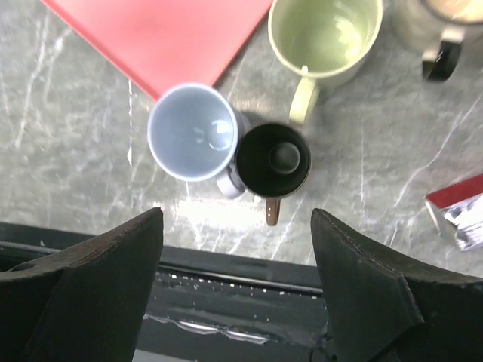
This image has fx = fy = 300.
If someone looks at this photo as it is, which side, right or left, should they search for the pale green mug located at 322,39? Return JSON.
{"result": "right"}

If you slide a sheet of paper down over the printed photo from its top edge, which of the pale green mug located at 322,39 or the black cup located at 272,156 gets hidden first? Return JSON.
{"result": "the pale green mug"}

